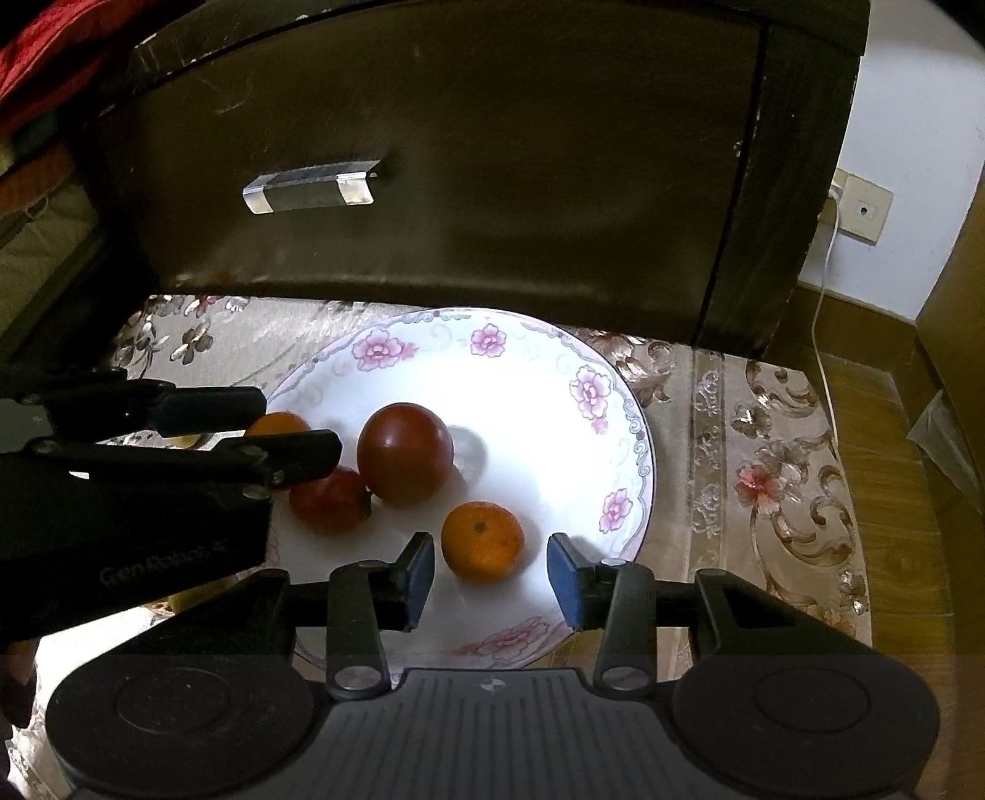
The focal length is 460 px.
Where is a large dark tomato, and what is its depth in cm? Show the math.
Location: (405, 451)
Endpoints: (405, 403), (405, 504)
Span in the image = 504 - 403 = 101 px
True span ≈ 4.1 cm
Distance = focal length · true span / span in the image = 460 · 4.1 / 101 = 18.7 cm
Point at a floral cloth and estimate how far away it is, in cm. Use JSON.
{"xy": [754, 498], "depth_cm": 18.9}
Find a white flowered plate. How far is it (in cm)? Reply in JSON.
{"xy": [548, 431], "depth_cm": 20.8}
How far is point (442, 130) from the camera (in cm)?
18.6
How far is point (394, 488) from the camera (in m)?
0.176
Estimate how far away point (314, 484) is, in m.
0.175
